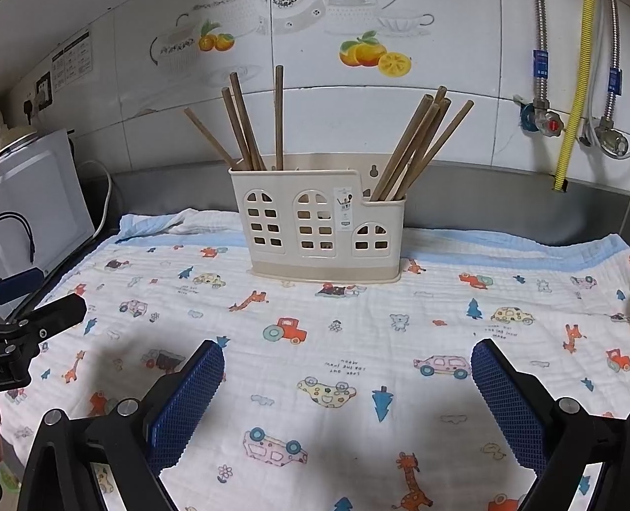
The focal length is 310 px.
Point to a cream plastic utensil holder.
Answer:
(318, 227)

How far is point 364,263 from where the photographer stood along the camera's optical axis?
1.159ft

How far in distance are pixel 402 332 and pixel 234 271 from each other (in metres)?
0.234

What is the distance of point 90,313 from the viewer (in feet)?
1.139

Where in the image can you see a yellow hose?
[584, 52]

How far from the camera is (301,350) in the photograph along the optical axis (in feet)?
0.945

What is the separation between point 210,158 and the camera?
1.604 feet

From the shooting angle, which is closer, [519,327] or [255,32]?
[519,327]

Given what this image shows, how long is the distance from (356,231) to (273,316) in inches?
5.09

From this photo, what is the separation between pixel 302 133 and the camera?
0.438 m

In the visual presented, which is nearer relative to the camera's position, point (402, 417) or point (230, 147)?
point (402, 417)

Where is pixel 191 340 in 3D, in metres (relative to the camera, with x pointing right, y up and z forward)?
(-0.135, -0.091, 0.305)

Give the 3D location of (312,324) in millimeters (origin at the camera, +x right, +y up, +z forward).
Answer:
(-3, -72, 317)

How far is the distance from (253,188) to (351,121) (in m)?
0.190

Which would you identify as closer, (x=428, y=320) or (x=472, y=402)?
(x=472, y=402)

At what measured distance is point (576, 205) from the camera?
36.3 centimetres

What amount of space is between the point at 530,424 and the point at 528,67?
1.532 ft

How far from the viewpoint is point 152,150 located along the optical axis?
501mm

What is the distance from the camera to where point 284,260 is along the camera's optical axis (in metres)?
0.373

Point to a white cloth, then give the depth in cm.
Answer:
(356, 357), 27.4 cm
